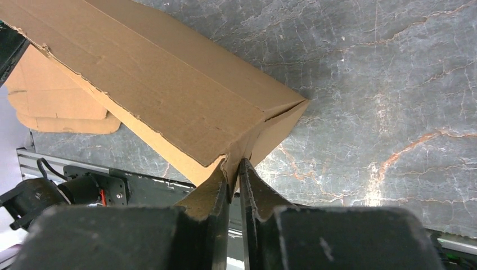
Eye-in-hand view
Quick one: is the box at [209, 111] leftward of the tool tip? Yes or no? yes
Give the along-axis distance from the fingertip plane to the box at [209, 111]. 15 millimetres
